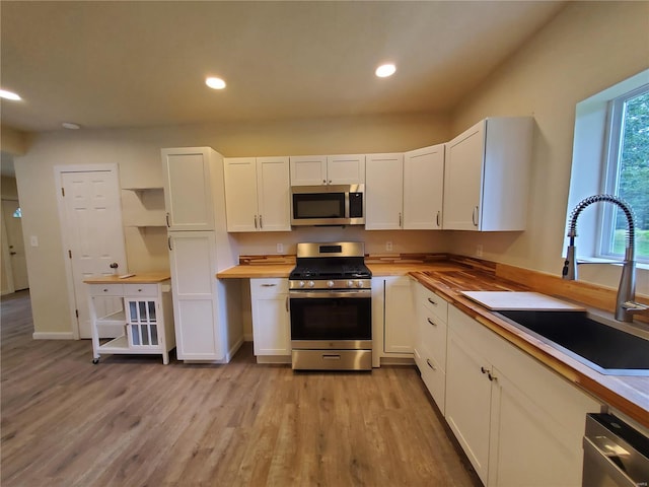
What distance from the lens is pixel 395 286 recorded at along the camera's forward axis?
2.19 meters

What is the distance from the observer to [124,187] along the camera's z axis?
282cm

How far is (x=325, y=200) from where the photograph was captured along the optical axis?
7.93 ft

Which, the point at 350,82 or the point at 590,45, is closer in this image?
the point at 590,45

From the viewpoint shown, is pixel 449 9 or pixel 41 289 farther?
pixel 41 289

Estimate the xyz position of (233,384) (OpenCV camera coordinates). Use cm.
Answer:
(-83, 129, 209)

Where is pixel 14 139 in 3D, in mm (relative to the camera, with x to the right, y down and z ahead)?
(-3723, -1249, 2742)

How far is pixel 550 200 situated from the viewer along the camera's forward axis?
1470 mm

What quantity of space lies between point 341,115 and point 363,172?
766 mm

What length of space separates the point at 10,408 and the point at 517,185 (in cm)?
429

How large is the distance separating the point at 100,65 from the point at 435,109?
3.02 metres

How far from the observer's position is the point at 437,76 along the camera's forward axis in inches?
76.3

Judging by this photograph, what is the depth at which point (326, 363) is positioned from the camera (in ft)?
7.17

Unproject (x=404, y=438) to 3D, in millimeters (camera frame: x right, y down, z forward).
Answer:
(531, 1302, 1522)

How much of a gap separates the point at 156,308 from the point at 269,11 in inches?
107

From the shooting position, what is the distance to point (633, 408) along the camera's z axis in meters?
0.55

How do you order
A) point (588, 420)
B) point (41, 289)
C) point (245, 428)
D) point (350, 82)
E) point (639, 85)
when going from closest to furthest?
1. point (588, 420)
2. point (639, 85)
3. point (245, 428)
4. point (350, 82)
5. point (41, 289)

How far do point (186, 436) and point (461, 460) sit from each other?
5.92 feet

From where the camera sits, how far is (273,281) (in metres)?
2.27

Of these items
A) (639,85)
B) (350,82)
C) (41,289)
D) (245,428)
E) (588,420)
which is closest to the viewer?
(588,420)

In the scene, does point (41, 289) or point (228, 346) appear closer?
point (228, 346)

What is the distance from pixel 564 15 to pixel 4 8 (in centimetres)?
312

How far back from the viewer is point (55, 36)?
143 centimetres
